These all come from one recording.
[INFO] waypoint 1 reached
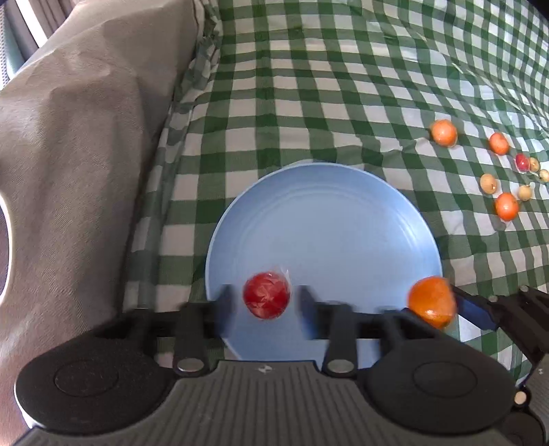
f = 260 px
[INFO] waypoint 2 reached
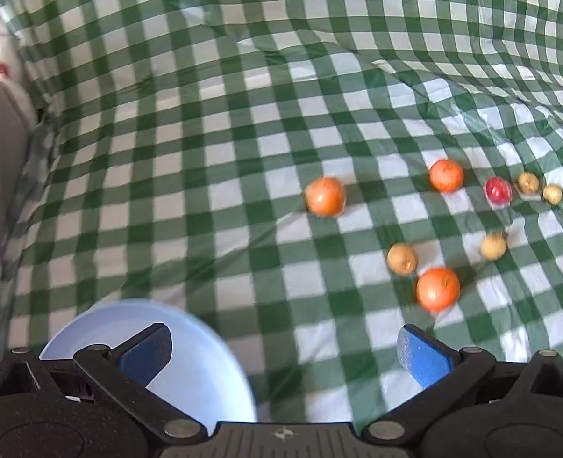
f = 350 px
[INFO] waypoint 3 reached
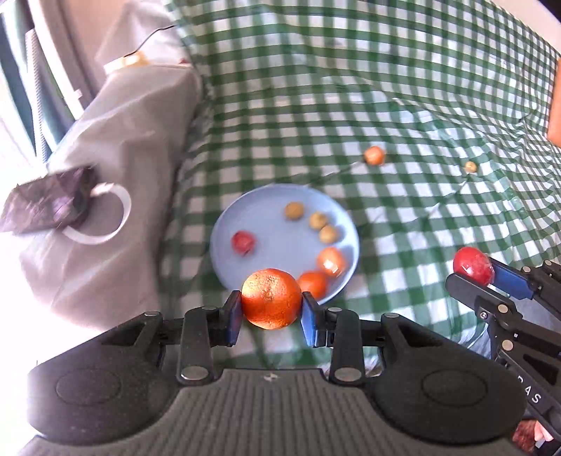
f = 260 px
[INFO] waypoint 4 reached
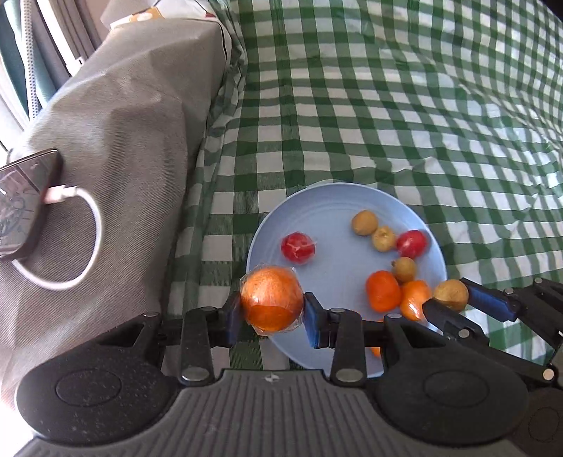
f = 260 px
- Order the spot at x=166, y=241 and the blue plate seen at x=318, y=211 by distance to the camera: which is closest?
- The spot at x=166, y=241.
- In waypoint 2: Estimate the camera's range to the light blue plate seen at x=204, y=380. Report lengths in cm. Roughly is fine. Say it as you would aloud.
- Twenty-four centimetres.
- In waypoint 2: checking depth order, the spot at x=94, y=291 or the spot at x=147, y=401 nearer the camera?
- The spot at x=147, y=401.
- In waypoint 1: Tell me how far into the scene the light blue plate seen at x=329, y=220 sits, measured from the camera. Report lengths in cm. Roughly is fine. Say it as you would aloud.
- Twenty-two centimetres.
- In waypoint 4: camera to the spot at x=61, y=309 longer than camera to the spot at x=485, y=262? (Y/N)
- N.
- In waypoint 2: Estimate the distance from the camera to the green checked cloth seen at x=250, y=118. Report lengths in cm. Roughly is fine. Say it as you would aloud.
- Forty-one centimetres.
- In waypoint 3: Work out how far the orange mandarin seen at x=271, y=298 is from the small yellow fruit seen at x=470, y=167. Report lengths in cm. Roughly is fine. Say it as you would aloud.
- Fifty-nine centimetres.
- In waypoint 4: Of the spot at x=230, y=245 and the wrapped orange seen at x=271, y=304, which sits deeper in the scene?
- The spot at x=230, y=245.
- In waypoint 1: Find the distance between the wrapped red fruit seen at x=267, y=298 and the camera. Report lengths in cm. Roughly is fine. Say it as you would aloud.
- Seventeen centimetres.
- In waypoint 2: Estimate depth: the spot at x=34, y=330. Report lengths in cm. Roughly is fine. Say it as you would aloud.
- Twenty-seven centimetres.
